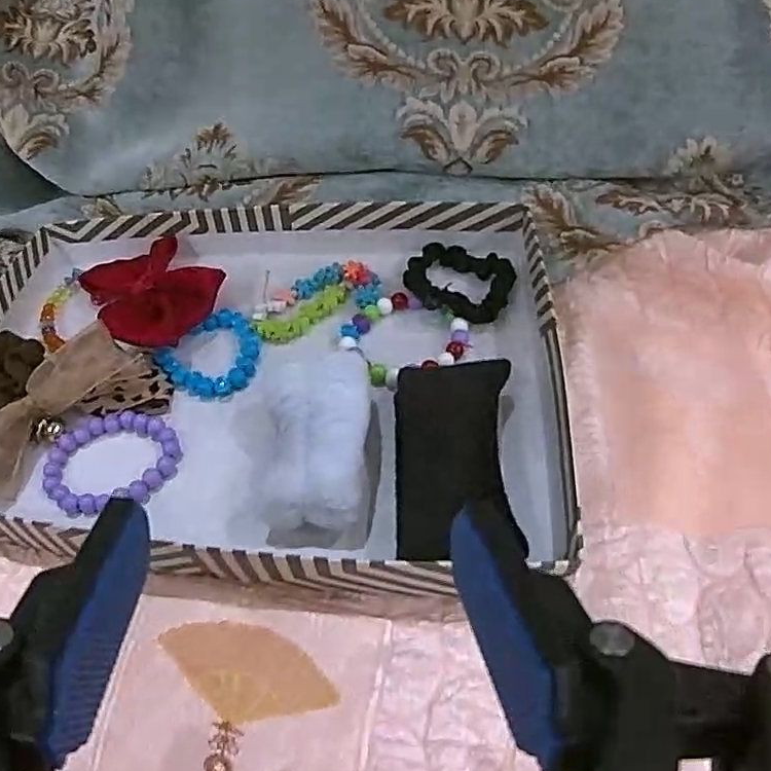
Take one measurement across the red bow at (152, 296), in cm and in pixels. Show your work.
Real size ≈ 7.1 cm
Edges: (102, 322), (211, 267)
Apparent size = √((211 − 102)² + (322 − 267)²) = 122 px
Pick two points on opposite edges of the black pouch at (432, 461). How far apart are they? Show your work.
Real size ≈ 4.4 cm
Edges: (394, 463), (500, 458)
Apparent size = √((500 − 394)² + (463 − 458)²) = 106 px
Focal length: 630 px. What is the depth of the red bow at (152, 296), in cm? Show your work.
Distance from the camera = focal length × real size / apparent size = 630 × 7.1 / 122 = 36.7 cm
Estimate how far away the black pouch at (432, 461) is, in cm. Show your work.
Distance from the camera = focal length × real size / apparent size = 630 × 4.4 / 106 = 26.2 cm
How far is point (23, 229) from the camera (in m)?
0.453
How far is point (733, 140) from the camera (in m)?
0.322
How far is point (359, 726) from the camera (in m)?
0.199
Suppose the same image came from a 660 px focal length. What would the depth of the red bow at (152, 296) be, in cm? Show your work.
Distance from the camera = focal length × real size / apparent size = 660 × 7.1 / 122 = 38.4 cm
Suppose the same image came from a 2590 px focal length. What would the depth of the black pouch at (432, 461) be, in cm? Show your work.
Distance from the camera = focal length × real size / apparent size = 2590 × 4.4 / 106 = 107.5 cm
